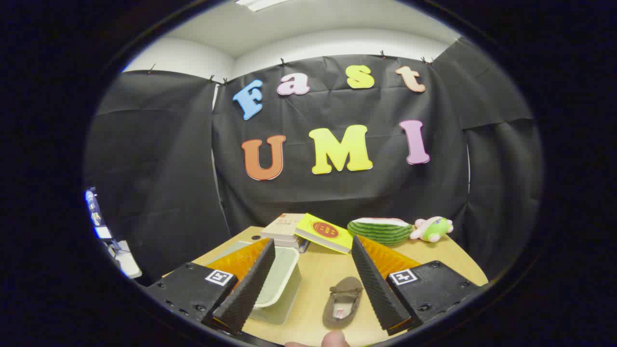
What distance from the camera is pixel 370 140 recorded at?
801 mm

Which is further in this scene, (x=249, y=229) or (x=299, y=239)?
(x=249, y=229)

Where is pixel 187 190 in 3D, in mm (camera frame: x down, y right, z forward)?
(109, -804, 749)

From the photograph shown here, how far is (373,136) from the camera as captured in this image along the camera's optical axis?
2.609 feet

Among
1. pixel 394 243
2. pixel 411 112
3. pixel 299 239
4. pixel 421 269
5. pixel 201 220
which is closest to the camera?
pixel 421 269

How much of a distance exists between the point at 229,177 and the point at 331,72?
3.546 feet

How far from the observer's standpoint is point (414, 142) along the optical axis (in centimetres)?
73.6

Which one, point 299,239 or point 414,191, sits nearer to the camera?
point 299,239

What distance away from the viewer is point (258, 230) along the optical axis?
907 millimetres

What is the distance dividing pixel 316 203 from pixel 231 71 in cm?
160.9

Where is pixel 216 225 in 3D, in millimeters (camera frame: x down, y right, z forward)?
(415, -701, 910)

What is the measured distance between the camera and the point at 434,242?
0.459 meters

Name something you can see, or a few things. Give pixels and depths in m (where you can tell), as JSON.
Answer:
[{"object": "light wooden tabletop", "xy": [318, 274], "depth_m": 0.441}, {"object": "toy watermelon slice", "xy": [381, 230], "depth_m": 0.546}, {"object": "black cloth booth wall", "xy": [159, 168]}, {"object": "white ceiling", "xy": [308, 29]}, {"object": "yellow book", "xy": [324, 233], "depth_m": 0.620}, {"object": "storage box", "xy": [280, 282]}]

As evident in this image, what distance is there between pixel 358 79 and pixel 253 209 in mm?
1189

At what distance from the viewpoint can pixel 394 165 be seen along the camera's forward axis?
30.95 inches

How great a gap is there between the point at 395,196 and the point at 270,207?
0.768 m

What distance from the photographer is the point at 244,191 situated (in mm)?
974

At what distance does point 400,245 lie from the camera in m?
0.542
